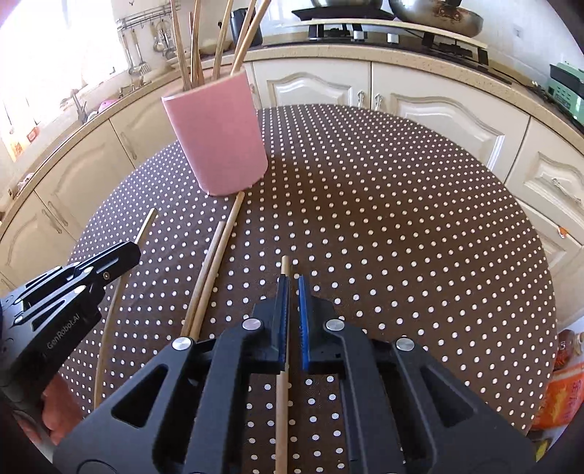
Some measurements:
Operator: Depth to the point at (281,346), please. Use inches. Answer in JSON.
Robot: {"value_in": 2.8}
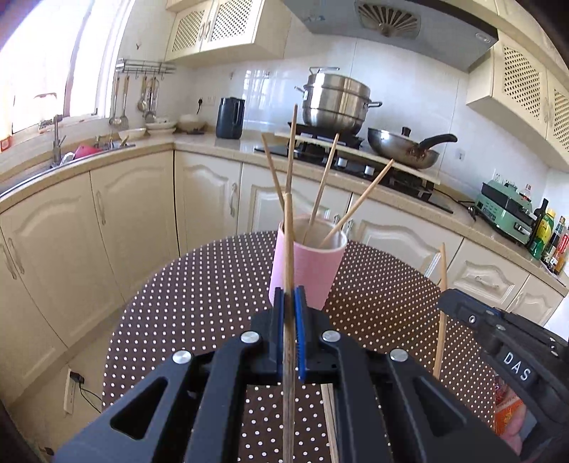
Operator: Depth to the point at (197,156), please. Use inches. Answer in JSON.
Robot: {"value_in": 32.7}
